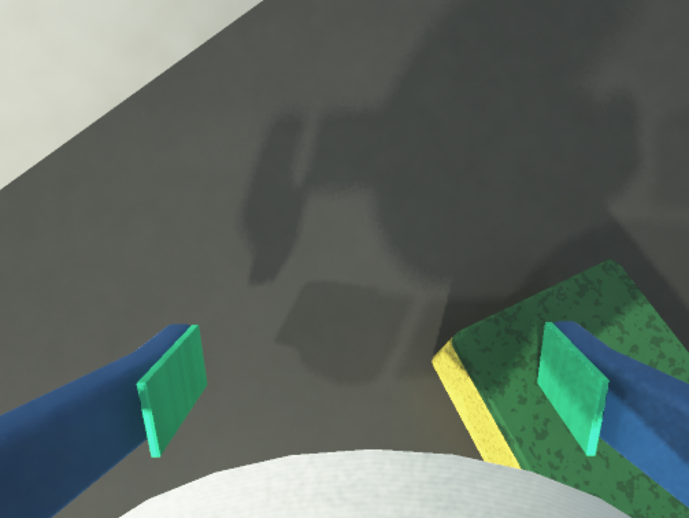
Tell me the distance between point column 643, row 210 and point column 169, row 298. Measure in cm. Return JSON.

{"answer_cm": 23.4}

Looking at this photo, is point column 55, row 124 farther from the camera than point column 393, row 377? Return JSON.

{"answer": true}

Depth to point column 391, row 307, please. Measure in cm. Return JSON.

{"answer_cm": 18.0}

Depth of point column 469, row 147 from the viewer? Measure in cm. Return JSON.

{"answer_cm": 22.0}

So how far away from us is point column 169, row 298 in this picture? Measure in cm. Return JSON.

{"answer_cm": 18.0}

